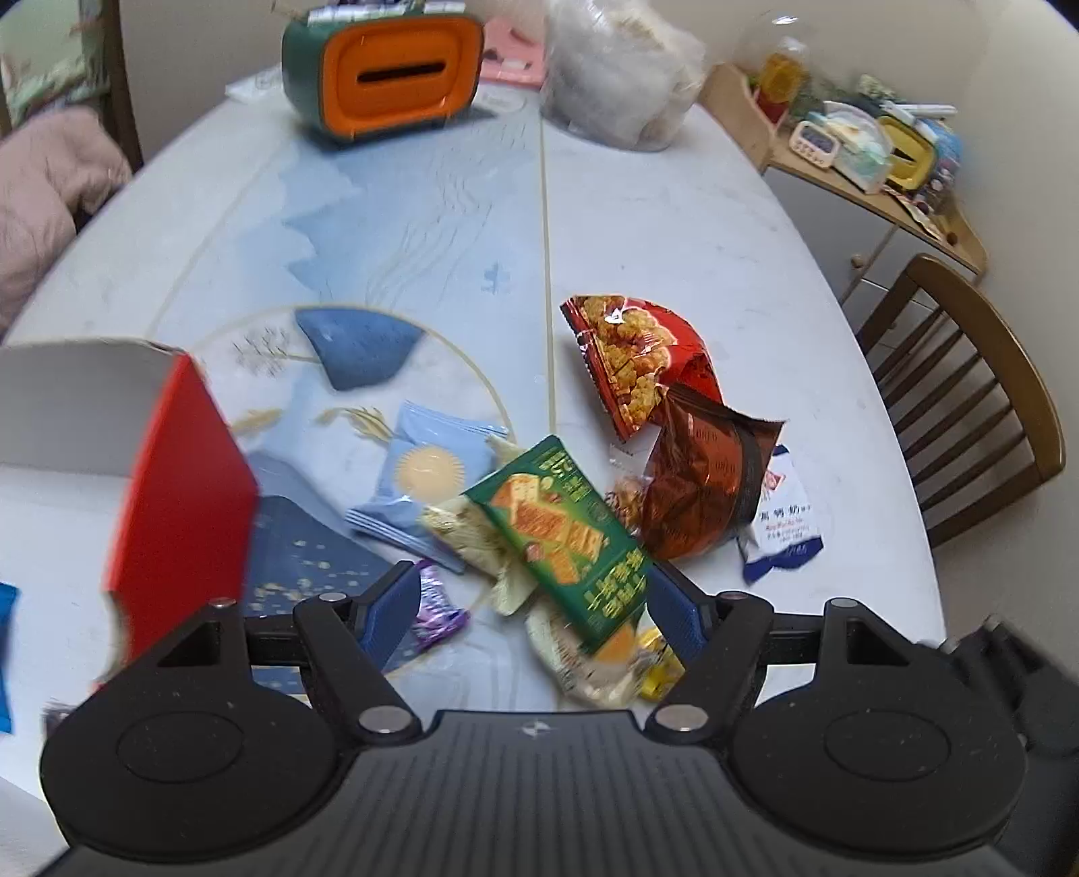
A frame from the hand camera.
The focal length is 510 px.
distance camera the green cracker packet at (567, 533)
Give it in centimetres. 20.4
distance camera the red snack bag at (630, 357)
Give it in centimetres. 26.7
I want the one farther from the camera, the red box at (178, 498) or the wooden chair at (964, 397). wooden chair
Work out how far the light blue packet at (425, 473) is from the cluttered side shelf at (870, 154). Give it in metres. 0.861
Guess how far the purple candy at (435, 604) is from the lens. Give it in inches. 8.7
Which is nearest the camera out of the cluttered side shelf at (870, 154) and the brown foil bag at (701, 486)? brown foil bag
